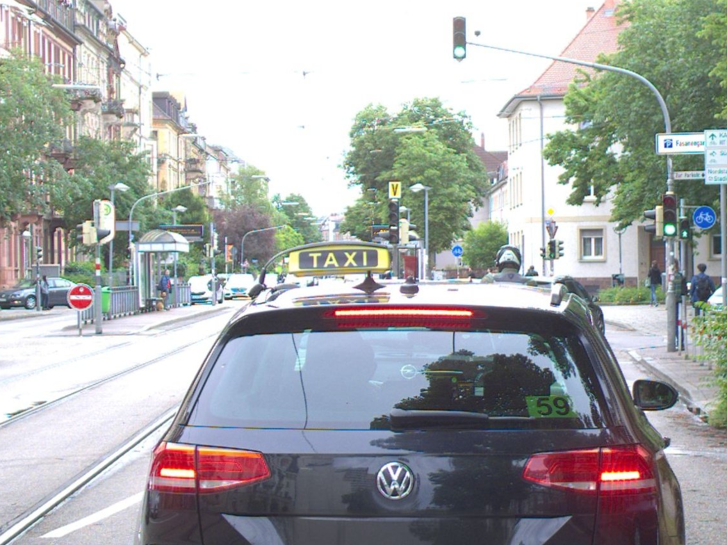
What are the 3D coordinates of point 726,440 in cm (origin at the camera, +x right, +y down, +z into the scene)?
(349, 161, 2097)

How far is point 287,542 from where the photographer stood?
6390 mm

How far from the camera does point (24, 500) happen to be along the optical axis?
14.8m

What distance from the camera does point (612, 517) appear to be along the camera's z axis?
20.9 ft

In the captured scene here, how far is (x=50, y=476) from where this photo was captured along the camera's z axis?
653 inches

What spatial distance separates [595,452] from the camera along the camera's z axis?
20.9 ft

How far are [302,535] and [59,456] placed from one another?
12335 mm

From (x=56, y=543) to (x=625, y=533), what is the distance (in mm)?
6562

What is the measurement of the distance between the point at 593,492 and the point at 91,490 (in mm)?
9684

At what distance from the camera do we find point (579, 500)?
6298mm

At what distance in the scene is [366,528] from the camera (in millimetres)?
6362

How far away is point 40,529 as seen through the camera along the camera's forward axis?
1329cm

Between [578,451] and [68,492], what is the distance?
374 inches

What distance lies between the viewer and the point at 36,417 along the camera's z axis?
2371cm

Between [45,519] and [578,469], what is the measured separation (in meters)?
7.70

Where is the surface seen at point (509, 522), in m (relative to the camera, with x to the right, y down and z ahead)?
(0.42, 0.71, 6.30)

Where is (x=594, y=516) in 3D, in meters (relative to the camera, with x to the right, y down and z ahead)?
(0.66, 0.70, 6.29)
